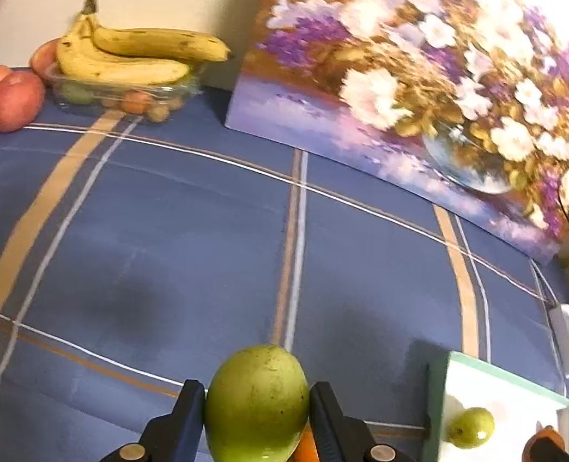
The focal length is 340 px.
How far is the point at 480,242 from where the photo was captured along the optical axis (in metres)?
0.42

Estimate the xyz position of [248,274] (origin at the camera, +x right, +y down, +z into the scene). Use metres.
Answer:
(-0.029, 0.035, 0.261)

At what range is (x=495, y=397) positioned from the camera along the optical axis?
269 mm

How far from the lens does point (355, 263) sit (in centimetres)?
30.6

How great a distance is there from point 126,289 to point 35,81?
0.938 feet

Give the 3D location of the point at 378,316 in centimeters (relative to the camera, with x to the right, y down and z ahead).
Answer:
(8.3, 7.2, 27.9)

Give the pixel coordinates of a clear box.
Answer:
(113, 96)

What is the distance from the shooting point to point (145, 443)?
0.07 meters

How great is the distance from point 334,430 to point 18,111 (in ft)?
1.34

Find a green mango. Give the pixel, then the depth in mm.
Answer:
(256, 411), 88 mm

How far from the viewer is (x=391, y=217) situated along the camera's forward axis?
14.61 inches

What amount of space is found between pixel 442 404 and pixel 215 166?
0.30 meters

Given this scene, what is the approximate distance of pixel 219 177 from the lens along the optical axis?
0.32m

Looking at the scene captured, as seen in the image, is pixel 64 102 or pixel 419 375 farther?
pixel 64 102

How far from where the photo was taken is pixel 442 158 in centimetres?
39.1

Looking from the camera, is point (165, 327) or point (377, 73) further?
point (377, 73)

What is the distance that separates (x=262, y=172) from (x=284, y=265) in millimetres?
112

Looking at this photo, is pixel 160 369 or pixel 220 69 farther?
pixel 220 69

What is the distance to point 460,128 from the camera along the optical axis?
0.36 metres
